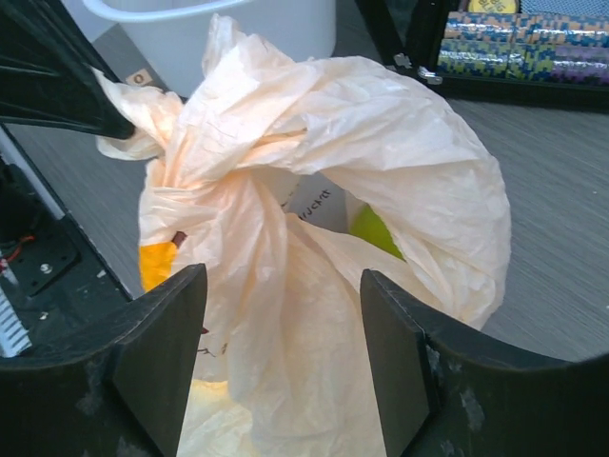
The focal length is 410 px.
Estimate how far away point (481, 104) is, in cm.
44.0
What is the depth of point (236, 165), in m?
0.156
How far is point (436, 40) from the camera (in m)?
0.439
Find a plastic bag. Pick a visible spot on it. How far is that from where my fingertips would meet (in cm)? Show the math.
Where the fingertips would meet: at (279, 276), depth ~ 14.9 cm
Plastic bag: at (331, 116), depth ~ 15.3 cm
Ahead = object depth - fingertip depth = 15.3 - 14.9 = 0.4 cm
Right of the fingertips ~ 1.9 cm
Down from the fingertips ~ -5.9 cm
Distance = sqrt(ahead**2 + right**2 + down**2) = sqrt(0.4**2 + 1.9**2 + (-5.9)**2) = 6.2 cm
